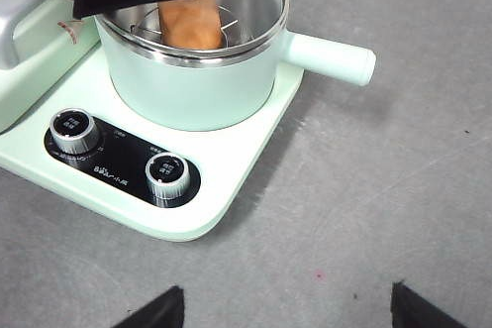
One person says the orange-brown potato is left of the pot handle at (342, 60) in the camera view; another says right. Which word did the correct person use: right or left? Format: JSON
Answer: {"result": "left"}
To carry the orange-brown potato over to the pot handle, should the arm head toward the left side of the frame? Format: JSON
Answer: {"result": "no"}
